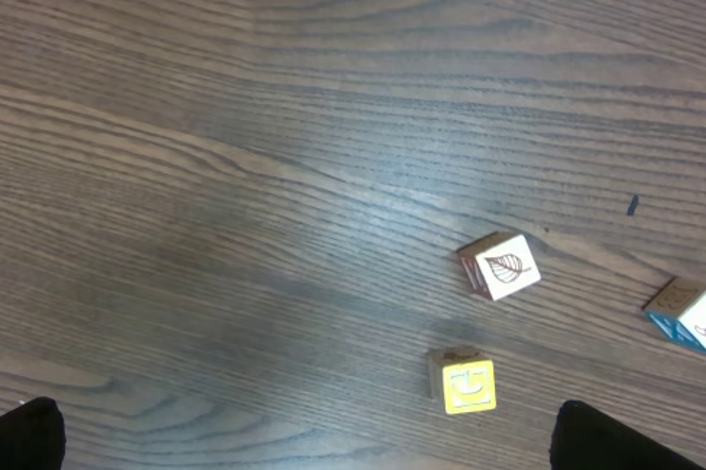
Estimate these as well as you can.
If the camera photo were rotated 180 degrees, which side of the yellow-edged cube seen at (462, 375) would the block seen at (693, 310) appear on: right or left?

Left

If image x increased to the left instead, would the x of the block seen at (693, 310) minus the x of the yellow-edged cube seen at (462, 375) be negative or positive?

Negative

